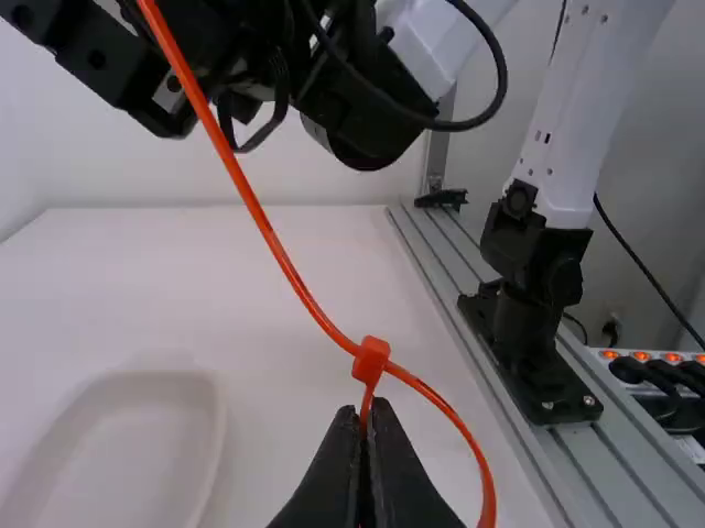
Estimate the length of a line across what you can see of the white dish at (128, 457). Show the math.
Physical size ≈ 14.4 cm
Opposite edges: (36, 443), (223, 443)
Apparent size = 223 - 36 = 187 px
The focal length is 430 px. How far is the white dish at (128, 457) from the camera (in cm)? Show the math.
Distance = focal length × physical size / apparent size = 430 × 14.4 / 187 = 33.1 cm
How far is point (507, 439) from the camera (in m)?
0.397
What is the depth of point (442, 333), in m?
0.540
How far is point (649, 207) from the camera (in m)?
1.035
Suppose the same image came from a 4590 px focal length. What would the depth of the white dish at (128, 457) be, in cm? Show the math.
Distance = focal length × physical size / apparent size = 4590 × 14.4 / 187 = 353.5 cm
